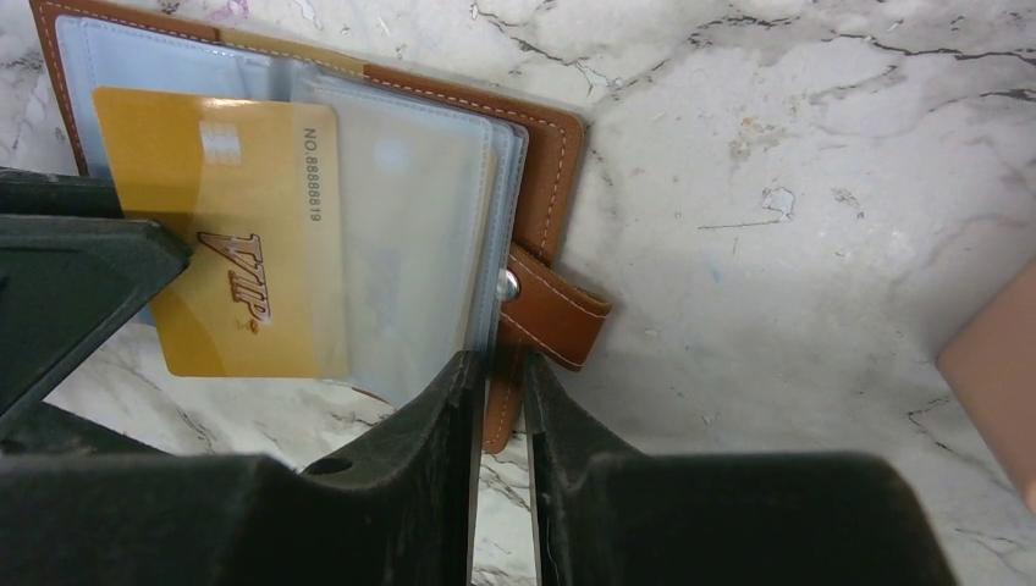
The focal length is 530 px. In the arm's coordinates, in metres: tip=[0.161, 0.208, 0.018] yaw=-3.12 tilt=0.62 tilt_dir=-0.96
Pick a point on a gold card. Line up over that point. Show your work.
Gold card: pixel (225, 164)
Spot straight below the gripper: (502, 363)
Error right in the image ≈ -0.064 m
Error up in the image ≈ 0.055 m
Image right, in the arm's axes = (cos(yaw), sin(yaw)) = (cos(-3.12), sin(-3.12)) = (-1.000, -0.022)
Image up, in the arm's axes = (-sin(yaw), cos(yaw)) = (0.022, -1.000)
Move = error right × image right + error up × image up = -0.064 × (-1.000, -0.022) + 0.055 × (0.022, -1.000) = (0.065, -0.054) m
Target = tip + move = (0.161, 0.208) + (0.065, -0.054) = (0.226, 0.154) m
Distance to move = √(0.065² + (-0.054)²) = 0.085 m
Lined up before moving (within 0.02 m)? 0.085 ≥ 0.02, so no
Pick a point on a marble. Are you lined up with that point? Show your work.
Marble: pixel (804, 222)
Spot straight below the gripper: (502, 363)
Error right in the image ≈ 0.070 m
Error up in the image ≈ 0.044 m
Image right, in the arm's axes = (cos(yaw), sin(yaw)) = (cos(-3.12), sin(-3.12)) = (-1.000, -0.022)
Image up, in the arm's axes = (-sin(yaw), cos(yaw)) = (0.022, -1.000)
Move = error right × image right + error up × image up = 0.070 × (-1.000, -0.022) + 0.044 × (0.022, -1.000) = (-0.069, -0.046) m
Target = tip + move = (0.161, 0.208) + (-0.069, -0.046) = (0.092, 0.162) m
Distance to move = √((-0.069)² + (-0.046)²) = 0.083 m
Lined up (within 0.02 m)? 0.083 ≥ 0.02, so no
